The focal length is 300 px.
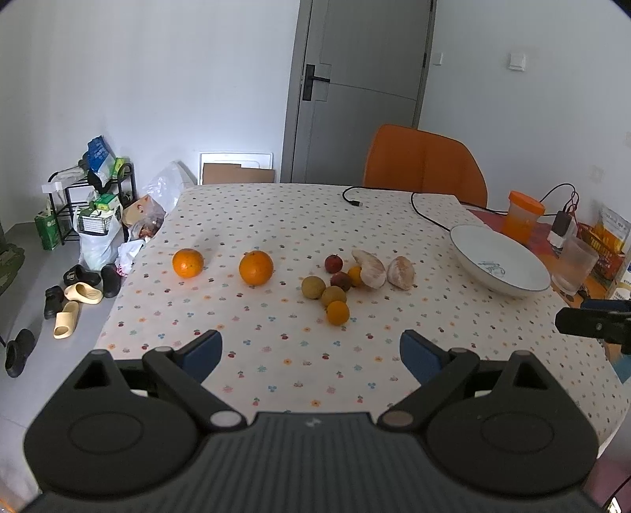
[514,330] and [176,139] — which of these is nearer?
[514,330]

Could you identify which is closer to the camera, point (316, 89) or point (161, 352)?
point (161, 352)

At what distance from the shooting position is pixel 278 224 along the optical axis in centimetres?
49.6

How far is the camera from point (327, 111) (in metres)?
1.641

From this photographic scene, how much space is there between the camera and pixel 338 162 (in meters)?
1.837

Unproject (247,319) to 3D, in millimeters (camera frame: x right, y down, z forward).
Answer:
(-72, 59, 304)

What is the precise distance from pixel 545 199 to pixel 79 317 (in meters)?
2.162

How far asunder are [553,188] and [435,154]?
51.0 cm

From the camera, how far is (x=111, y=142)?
1.464 m

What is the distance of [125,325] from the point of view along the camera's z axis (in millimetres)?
264

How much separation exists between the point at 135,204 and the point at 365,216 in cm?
156.1

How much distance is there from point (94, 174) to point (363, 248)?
5.780 ft

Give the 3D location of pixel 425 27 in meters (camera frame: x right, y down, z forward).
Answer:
(0.736, -1.563, 1.370)

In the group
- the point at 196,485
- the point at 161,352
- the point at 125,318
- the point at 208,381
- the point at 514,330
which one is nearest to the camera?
the point at 196,485

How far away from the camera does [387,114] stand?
1.703 m

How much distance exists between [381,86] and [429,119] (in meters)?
0.377

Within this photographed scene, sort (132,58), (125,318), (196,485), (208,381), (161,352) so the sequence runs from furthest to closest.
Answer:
(132,58)
(125,318)
(208,381)
(161,352)
(196,485)

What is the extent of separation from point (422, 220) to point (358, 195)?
0.157 metres

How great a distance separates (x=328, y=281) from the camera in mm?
379

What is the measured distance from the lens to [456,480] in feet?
0.126

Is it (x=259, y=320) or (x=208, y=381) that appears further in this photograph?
(x=259, y=320)

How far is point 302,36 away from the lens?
1346 millimetres

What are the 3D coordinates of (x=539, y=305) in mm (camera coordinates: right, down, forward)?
(375, 69, 381)
